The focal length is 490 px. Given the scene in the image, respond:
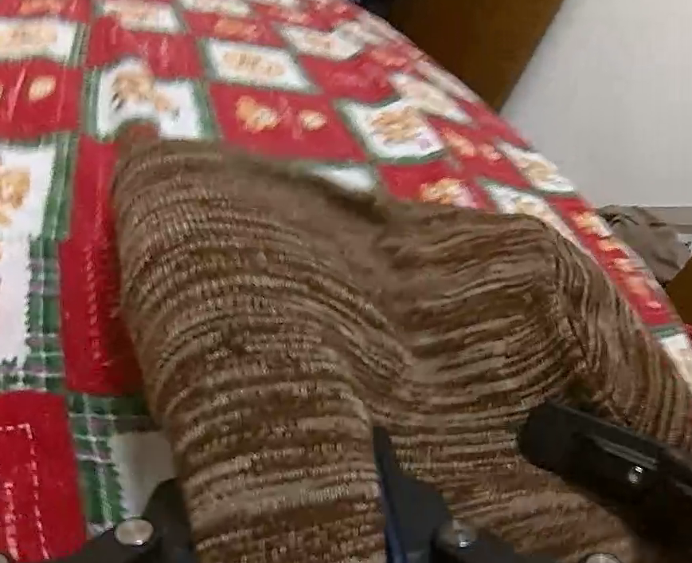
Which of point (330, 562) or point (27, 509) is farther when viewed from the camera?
point (27, 509)

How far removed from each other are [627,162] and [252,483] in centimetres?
206.9

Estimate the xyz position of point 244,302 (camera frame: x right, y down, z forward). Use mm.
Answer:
(-23, 5, 110)

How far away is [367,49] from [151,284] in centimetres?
52.2

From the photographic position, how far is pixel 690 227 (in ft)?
4.383

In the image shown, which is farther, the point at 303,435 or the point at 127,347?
the point at 127,347

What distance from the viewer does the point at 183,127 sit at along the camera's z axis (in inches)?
10.18

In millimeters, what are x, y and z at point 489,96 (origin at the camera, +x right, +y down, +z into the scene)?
(701, -891, 2189)

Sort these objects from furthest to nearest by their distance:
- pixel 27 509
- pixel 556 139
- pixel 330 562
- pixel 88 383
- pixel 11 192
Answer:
pixel 556 139 > pixel 11 192 > pixel 88 383 > pixel 27 509 > pixel 330 562

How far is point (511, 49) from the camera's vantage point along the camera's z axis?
202.5cm

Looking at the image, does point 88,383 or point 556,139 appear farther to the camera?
point 556,139

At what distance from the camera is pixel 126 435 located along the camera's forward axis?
12.5 cm

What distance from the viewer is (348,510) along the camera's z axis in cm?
7.9

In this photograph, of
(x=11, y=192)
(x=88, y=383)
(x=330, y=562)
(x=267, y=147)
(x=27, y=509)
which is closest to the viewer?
(x=330, y=562)

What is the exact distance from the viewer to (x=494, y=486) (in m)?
0.131

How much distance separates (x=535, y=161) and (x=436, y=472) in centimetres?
43.9

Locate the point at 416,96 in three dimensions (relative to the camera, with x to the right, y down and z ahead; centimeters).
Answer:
(7.5, -18.8, 47.4)

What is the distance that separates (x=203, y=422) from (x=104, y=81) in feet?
0.874

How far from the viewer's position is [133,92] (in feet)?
0.882

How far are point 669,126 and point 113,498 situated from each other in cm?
204.4

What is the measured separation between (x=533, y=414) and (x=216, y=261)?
4.16 inches

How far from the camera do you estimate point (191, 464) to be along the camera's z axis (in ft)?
0.277

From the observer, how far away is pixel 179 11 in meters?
0.429
